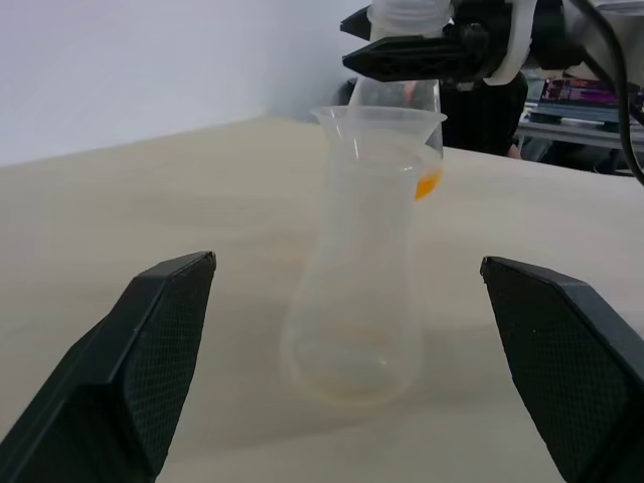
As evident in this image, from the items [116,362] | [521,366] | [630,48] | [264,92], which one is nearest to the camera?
[116,362]

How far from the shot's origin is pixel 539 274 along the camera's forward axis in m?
0.081

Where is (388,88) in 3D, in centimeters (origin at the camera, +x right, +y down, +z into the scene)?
(4.2, -9.9, 25.1)

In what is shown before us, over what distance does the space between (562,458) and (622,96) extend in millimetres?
230

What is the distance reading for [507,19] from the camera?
8.61 inches

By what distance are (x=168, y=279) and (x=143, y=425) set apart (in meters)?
0.025

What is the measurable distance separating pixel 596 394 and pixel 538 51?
0.233 meters

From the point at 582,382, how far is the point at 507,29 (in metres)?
0.219

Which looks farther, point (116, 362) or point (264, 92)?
point (264, 92)

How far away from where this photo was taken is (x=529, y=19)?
0.716 ft

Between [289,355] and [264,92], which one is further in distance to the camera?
[264,92]

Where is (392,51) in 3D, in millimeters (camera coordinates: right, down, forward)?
(40, -109, 223)

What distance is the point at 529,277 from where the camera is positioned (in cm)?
8.2

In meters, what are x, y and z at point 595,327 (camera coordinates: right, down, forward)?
(0.045, 0.014, 0.064)

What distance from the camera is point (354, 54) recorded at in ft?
0.743

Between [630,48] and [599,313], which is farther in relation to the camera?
[630,48]

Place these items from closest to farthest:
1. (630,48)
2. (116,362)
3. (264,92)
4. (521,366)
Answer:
(116,362) → (521,366) → (630,48) → (264,92)

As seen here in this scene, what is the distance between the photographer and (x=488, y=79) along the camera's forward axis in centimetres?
23.7

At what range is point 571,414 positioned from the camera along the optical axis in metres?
0.067

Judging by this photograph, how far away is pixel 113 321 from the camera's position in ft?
0.211

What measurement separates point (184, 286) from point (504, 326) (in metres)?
0.072

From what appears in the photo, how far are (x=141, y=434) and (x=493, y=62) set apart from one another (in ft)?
0.810

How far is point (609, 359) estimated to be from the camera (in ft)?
0.198
